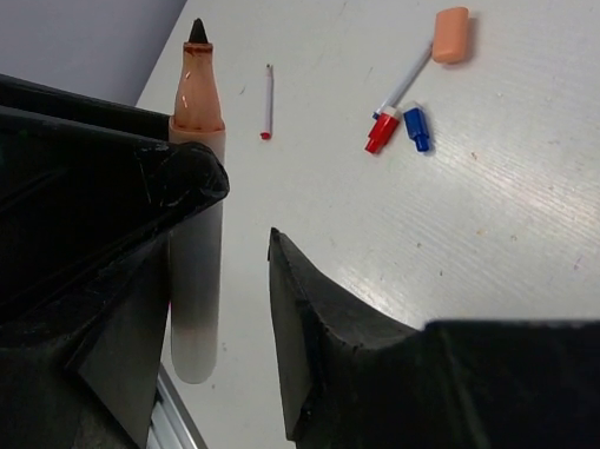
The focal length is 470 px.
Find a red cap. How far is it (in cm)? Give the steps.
Position in the image: (387, 121)
Edge pixels: (370, 152), (395, 108)
Size in pixels = sqrt((395 - 370)**2 + (152 - 108)**2) = 51 px
Real size ~ 4.1 cm
Distance = focal length * real size / size in pixels = 470 * 4.1 / 51 = 37.8 cm
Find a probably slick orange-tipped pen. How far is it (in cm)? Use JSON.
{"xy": [196, 121], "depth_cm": 11.1}
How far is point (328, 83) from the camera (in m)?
0.447
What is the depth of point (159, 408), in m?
0.509
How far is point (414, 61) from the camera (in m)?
0.382
